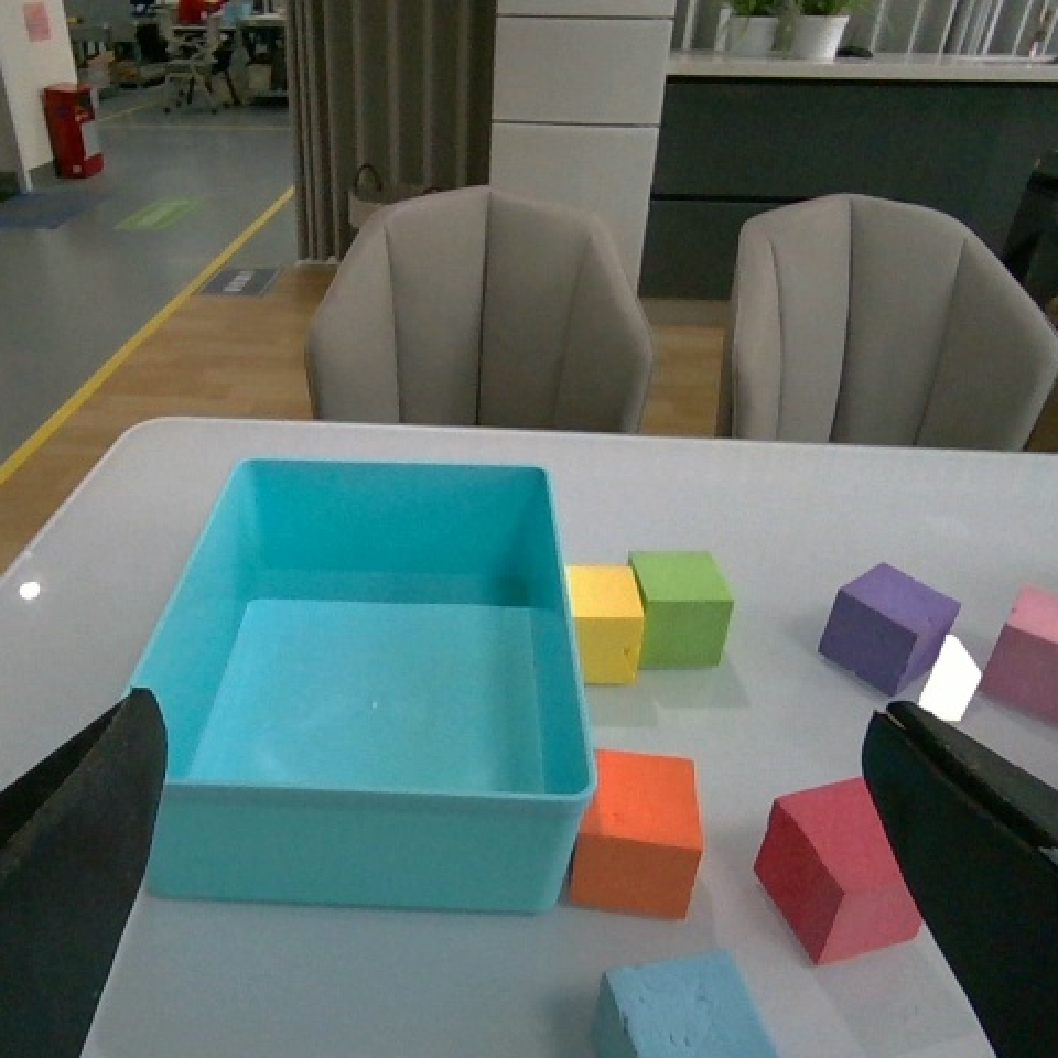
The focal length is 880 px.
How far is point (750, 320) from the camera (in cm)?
101.9
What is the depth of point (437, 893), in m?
0.438
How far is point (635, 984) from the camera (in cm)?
36.1
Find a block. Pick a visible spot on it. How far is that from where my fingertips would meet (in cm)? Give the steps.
Where the fingertips would meet: pixel (505, 726), depth ≈ 10.2 cm
Block: pixel (829, 871), depth ≈ 40.9 cm
Forward = object depth - fingertip depth = 40.9 - 10.2 = 30.7 cm
Right of the fingertips ≈ 17.9 cm
Down from the fingertips ≈ 13.3 cm
Straight-line distance = √(forward² + right² + down²) = √(30.7² + 17.9² + 13.3²) = 37.9 cm
